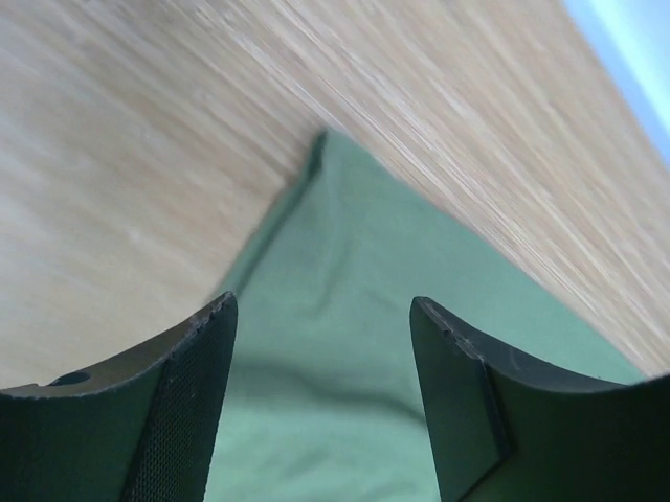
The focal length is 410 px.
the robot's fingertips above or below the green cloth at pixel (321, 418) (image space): Above.
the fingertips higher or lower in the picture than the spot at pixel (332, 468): Higher.
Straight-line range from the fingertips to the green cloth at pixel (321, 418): 0.14 meters.
